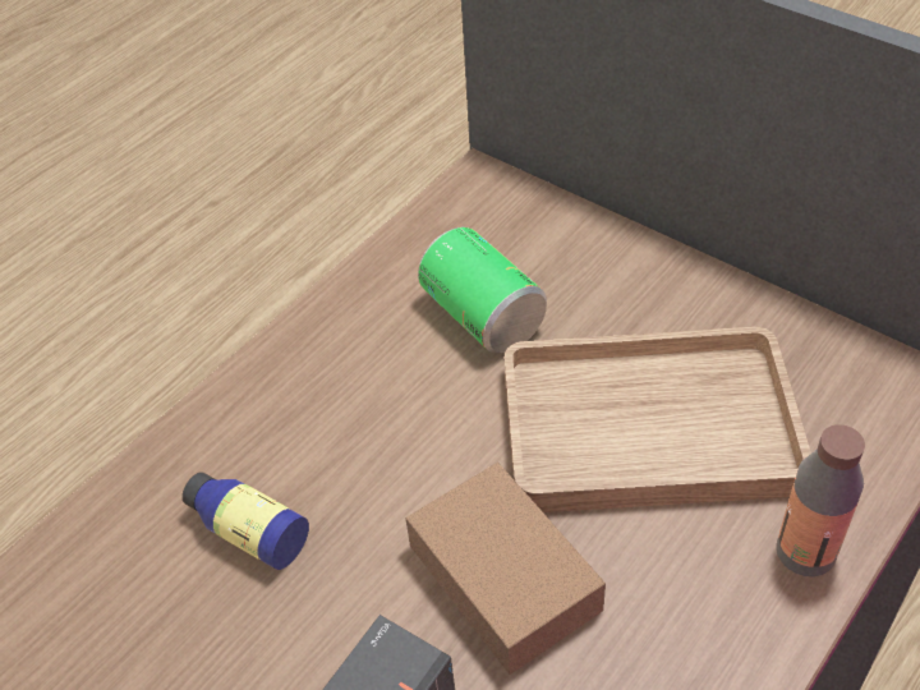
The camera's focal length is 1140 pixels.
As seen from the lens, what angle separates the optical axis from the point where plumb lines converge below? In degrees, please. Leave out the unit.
41
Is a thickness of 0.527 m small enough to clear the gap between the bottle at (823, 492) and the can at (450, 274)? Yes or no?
No
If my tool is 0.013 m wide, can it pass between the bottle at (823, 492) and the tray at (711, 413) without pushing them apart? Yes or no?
Yes
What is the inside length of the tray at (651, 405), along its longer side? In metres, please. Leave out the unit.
0.228
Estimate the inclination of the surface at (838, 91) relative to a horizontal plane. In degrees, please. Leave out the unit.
90
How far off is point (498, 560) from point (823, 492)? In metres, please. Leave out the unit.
0.242
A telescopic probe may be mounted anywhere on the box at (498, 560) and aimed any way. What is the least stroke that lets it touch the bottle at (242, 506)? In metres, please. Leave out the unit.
0.081
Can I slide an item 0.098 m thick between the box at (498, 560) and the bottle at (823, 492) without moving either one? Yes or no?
Yes
